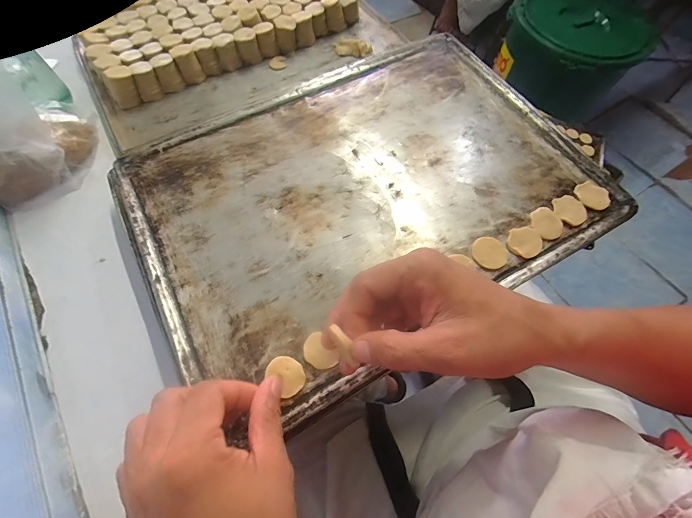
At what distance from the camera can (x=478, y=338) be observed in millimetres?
184

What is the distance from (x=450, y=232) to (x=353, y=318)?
5.93 inches

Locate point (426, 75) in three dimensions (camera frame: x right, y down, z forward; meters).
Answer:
(0.102, -0.232, 0.413)

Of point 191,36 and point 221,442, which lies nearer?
point 221,442

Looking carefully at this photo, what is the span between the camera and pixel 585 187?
33.6 centimetres

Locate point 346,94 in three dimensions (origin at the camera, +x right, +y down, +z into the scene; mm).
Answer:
(1, -201, 400)

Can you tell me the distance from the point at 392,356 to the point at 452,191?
0.680ft

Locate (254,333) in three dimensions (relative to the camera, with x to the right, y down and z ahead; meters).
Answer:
(-0.078, 0.063, 0.277)

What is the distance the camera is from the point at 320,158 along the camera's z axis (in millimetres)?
355

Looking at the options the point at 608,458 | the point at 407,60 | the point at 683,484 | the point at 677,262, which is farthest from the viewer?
the point at 677,262

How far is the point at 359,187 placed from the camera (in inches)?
13.20

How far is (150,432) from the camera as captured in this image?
0.20 meters

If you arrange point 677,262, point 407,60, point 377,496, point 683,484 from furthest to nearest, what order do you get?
1. point 677,262
2. point 407,60
3. point 377,496
4. point 683,484

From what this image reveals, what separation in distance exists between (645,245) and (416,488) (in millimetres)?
1603

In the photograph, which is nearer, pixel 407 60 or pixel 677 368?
pixel 677 368

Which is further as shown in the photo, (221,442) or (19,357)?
(19,357)

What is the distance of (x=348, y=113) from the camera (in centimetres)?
38.5

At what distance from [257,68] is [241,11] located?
0.09 m

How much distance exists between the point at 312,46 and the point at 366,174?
0.33 meters

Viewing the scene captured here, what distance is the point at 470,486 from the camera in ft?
0.92

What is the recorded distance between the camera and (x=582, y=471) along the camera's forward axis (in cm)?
20.6

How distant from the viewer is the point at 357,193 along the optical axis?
333mm

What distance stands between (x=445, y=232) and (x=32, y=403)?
1.328 ft
